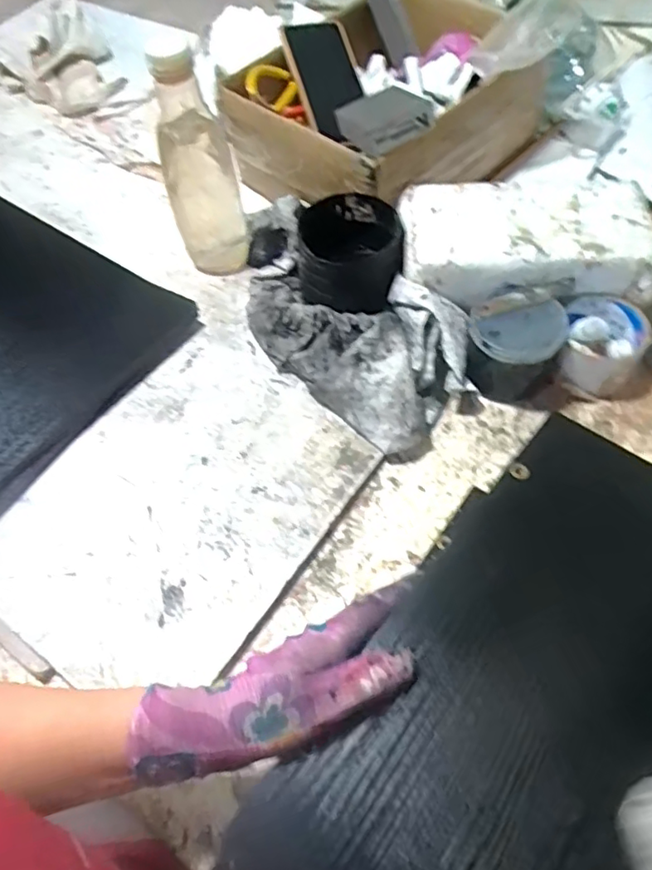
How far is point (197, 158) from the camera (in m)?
0.569
